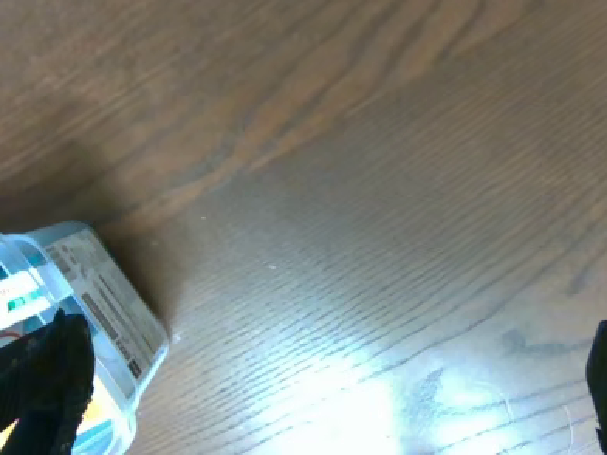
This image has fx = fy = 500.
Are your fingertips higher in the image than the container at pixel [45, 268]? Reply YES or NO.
NO
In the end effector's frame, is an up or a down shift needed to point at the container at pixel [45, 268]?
down
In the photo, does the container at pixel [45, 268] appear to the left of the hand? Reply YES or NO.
YES
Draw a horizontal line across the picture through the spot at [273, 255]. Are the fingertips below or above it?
below
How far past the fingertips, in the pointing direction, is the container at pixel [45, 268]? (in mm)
143 millimeters
